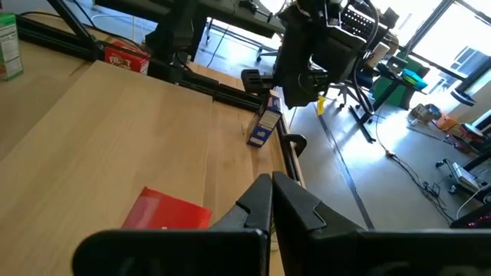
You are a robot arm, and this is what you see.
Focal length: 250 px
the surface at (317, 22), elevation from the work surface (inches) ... 7.4
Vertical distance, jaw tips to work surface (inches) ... 6.9
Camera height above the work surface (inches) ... 9.7
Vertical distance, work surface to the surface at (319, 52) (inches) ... 5.9
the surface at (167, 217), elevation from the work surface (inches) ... 4.9
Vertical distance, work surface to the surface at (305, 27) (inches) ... 6.7
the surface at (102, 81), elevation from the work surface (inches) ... 0.0
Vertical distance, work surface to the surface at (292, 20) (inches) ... 6.7
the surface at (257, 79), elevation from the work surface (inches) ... 1.6
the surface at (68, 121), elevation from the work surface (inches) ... 0.0
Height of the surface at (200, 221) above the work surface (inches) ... 4.9
